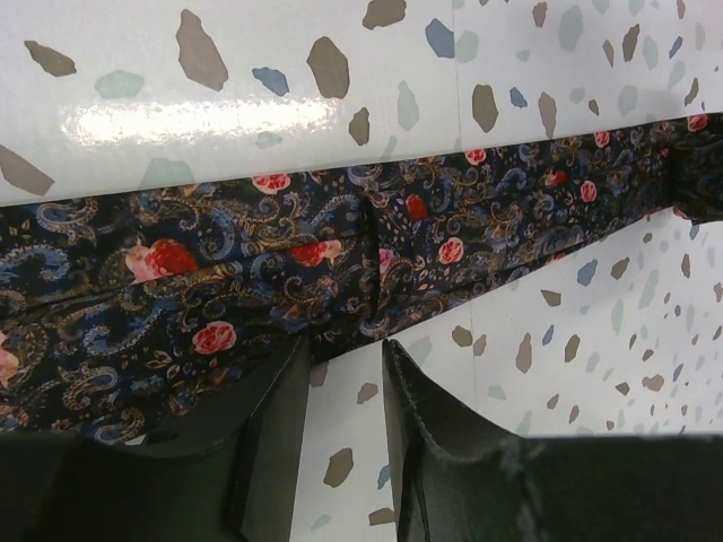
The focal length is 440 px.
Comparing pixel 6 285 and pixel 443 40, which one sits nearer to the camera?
pixel 6 285

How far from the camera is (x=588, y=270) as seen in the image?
0.24 metres

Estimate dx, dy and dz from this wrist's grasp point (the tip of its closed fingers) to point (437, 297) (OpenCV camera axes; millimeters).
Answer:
(35, -15, 25)

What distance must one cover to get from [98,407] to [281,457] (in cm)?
5.3

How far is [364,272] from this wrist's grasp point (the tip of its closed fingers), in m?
0.03

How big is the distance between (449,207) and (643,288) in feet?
0.59

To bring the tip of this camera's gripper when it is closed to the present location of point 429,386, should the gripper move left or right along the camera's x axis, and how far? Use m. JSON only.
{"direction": "right", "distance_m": 0.022}

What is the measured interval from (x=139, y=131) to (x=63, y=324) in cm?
5.4

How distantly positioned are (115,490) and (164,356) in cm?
8.8

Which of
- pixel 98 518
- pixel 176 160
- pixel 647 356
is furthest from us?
pixel 647 356

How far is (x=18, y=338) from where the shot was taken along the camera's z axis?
0.334ft

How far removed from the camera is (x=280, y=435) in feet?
0.31

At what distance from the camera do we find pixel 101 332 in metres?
0.11

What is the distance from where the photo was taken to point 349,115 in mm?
150

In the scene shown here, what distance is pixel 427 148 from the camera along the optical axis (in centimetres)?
16.9

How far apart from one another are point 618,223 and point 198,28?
0.695 feet

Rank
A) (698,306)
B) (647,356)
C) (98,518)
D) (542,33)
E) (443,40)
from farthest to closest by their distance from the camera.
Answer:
(698,306) > (647,356) > (542,33) > (443,40) > (98,518)

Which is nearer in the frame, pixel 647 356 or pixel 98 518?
pixel 98 518

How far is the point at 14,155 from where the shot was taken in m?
0.10

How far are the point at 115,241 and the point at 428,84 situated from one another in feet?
0.39

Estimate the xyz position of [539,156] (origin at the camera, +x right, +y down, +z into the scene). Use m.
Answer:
(0.074, -0.051, 0.191)

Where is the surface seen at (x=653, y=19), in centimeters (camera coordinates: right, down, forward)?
(15.2, -13.6, 23.3)

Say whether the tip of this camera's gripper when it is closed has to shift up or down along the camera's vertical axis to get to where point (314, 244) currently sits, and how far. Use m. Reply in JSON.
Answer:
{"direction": "up", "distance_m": 0.034}

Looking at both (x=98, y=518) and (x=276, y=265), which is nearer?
(x=98, y=518)

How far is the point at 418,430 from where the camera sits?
0.07 m

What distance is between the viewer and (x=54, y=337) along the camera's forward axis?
10.5 cm

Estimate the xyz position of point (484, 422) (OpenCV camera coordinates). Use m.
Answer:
(0.021, 0.027, 0.081)
